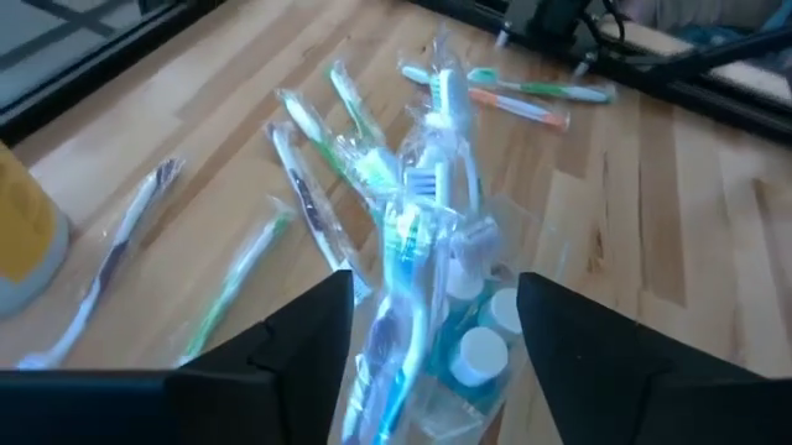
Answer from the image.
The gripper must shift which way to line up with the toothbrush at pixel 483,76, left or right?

right

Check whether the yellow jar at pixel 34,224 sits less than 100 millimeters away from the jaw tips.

no

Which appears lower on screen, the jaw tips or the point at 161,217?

the jaw tips

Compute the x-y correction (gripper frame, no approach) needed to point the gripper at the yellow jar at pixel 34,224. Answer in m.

left by 0.229 / down by 0.025

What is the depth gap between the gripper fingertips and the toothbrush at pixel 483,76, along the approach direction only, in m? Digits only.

0.399

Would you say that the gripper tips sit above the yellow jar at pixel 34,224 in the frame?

no

